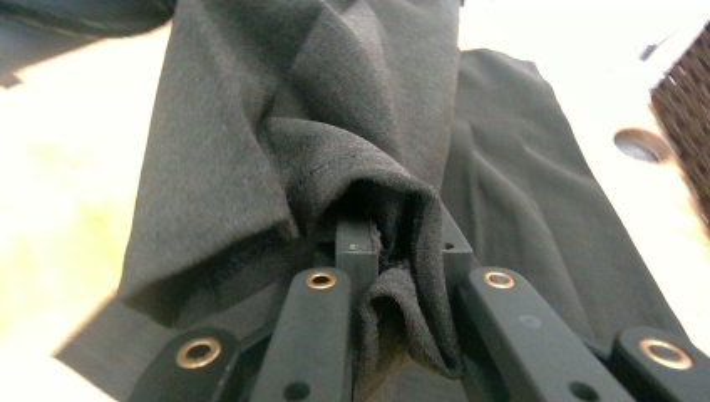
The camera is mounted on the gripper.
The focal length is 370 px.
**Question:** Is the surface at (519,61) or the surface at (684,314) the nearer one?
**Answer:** surface at (684,314)

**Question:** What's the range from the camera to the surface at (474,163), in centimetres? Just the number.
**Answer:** 32.6

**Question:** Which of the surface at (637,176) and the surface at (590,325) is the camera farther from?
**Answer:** surface at (637,176)

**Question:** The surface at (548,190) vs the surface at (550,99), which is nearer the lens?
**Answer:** surface at (548,190)

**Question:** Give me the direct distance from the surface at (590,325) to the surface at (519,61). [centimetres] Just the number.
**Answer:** 30.4

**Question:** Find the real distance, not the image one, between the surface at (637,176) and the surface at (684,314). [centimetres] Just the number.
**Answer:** 12.3

